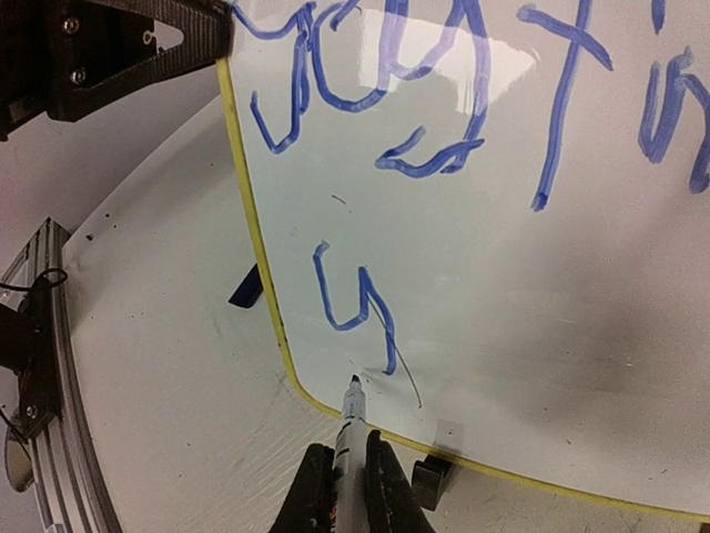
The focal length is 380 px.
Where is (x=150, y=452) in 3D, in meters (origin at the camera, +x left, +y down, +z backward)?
(0.144, 0.135, -0.234)

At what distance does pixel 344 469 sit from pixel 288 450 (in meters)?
0.14

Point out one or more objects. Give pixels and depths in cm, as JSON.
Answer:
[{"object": "black-tipped marker", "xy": [352, 422], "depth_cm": 11.1}]

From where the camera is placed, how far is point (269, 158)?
0.419 ft

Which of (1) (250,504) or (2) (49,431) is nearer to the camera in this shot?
(1) (250,504)

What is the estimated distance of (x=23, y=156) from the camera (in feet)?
1.14

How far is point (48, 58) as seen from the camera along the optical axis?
10.1 cm

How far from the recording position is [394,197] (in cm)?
11.0

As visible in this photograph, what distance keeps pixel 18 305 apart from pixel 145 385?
291 millimetres

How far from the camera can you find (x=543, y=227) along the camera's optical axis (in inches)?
3.54

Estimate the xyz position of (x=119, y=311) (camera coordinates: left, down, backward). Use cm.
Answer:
(21.4, 4.0, -31.7)

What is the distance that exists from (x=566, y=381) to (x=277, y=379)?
0.17m

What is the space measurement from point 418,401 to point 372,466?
0.240 ft

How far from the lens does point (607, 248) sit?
8.3 cm

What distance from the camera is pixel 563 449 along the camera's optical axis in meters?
0.12

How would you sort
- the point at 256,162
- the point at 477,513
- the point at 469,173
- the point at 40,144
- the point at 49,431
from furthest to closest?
the point at 40,144 > the point at 49,431 > the point at 477,513 > the point at 256,162 > the point at 469,173

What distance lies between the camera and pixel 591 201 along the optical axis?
80 millimetres

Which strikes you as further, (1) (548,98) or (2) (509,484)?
(2) (509,484)
